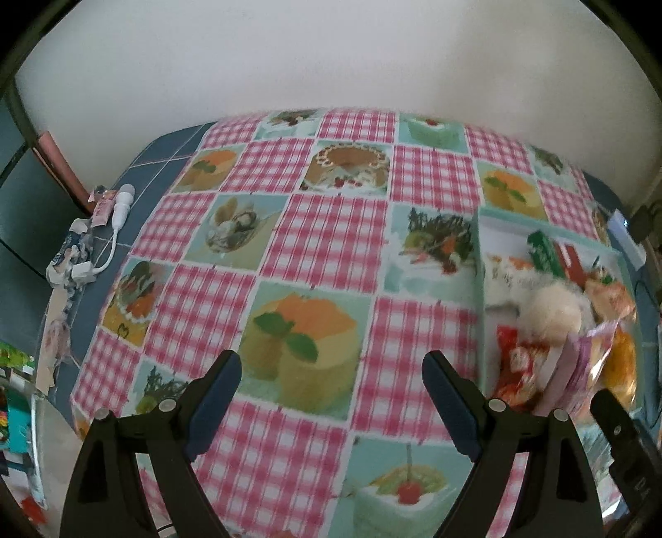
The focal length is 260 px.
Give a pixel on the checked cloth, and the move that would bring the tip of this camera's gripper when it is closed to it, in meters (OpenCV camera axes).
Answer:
(323, 232), offset (-0.007, -0.091, 0.141)

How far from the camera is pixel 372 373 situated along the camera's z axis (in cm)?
20.0

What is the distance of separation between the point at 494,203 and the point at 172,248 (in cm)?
42.8

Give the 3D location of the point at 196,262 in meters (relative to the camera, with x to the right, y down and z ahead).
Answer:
(-0.160, -0.026, 0.275)

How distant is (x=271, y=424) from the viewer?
18.7 cm

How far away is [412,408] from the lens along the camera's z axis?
0.596 feet

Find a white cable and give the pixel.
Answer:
(113, 245)

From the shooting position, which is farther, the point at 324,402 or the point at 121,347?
the point at 121,347

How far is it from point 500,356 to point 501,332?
0.120ft

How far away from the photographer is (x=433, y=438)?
0.167m

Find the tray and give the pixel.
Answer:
(480, 251)

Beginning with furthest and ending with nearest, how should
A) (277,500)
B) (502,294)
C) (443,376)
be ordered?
(502,294), (277,500), (443,376)

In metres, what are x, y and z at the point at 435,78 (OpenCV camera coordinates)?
(0.180, -0.351, 0.299)

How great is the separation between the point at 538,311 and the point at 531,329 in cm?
1.6

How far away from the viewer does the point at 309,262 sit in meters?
0.256

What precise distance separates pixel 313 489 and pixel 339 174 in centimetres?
34.6

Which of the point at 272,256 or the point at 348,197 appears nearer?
the point at 272,256

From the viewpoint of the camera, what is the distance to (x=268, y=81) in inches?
14.75

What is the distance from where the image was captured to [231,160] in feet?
1.188

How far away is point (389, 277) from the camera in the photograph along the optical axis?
23.9cm
